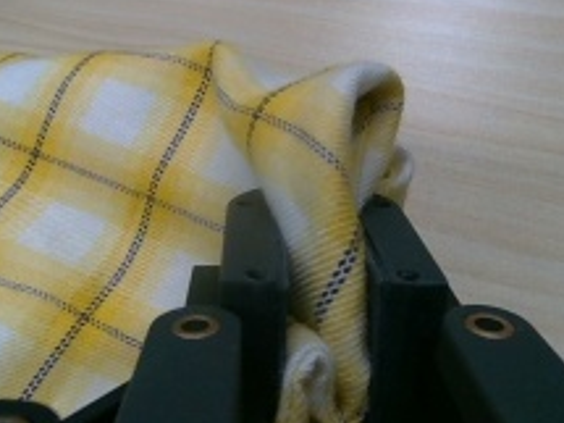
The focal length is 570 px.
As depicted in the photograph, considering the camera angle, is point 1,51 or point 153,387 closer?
point 153,387

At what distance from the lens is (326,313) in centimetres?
7.8

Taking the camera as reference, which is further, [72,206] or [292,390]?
[72,206]

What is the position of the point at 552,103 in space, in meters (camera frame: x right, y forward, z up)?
(0.086, 0.184, 0.034)

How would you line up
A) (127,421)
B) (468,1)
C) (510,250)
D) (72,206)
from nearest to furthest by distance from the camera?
(127,421) < (72,206) < (510,250) < (468,1)

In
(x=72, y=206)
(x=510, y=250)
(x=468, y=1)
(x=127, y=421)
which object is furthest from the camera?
(x=468, y=1)

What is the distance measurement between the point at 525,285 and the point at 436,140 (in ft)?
0.174

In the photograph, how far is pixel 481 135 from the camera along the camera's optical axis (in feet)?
0.591

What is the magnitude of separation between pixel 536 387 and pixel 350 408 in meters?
0.026

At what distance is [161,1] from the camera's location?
0.787ft

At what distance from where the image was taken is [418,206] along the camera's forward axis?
0.168 metres

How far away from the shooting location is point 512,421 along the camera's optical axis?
56 millimetres

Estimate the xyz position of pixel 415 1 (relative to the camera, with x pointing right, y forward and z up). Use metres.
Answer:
(0.051, 0.221, 0.081)

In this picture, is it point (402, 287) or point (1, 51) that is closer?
point (402, 287)

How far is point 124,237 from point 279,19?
5.03 inches

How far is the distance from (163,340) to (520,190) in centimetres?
13.1

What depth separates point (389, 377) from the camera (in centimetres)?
7.7

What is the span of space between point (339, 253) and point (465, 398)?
0.024 metres

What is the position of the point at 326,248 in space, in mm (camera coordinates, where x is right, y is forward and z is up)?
(6, 79, -5)

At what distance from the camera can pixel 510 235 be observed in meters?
0.160

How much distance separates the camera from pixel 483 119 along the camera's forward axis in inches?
7.23

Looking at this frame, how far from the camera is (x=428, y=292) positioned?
0.074m
